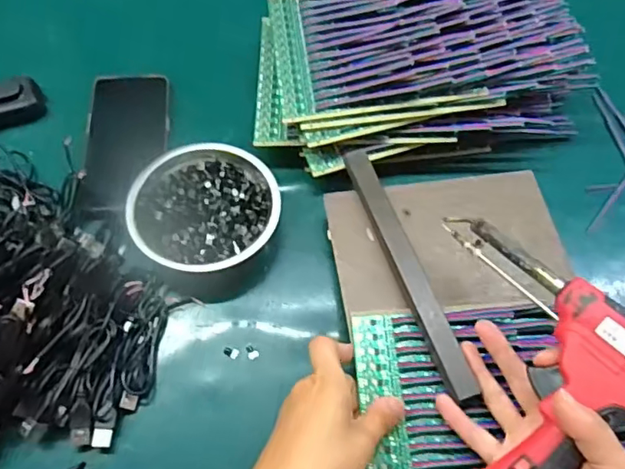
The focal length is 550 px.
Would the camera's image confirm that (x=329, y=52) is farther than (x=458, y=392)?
Yes

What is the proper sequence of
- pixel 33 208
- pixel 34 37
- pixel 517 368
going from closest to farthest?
pixel 517 368, pixel 33 208, pixel 34 37

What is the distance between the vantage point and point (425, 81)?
1.660 ft

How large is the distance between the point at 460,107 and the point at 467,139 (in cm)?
5.9

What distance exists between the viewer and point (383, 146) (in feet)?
1.707

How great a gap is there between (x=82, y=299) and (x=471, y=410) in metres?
0.312

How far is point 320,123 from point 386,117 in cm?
6.2

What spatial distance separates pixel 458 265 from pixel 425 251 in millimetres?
30

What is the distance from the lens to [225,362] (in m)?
0.449

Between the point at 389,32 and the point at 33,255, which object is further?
the point at 389,32

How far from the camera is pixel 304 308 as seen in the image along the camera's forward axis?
1.592ft

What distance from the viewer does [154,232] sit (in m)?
0.481

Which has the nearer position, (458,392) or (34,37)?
(458,392)

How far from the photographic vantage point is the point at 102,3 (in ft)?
2.053

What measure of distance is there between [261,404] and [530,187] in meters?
0.305

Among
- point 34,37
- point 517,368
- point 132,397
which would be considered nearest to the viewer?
point 517,368

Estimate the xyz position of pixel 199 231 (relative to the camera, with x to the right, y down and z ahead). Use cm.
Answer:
(-9.9, -0.3, 49.3)

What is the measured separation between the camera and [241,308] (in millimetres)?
483

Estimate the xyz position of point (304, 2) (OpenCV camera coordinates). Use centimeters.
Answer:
(-0.8, -23.9, 56.9)

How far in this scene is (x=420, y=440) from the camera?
395mm

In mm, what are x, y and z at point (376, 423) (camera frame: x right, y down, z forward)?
(45, 132, 381)

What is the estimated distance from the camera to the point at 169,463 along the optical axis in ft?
1.352

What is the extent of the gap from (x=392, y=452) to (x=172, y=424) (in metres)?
0.167
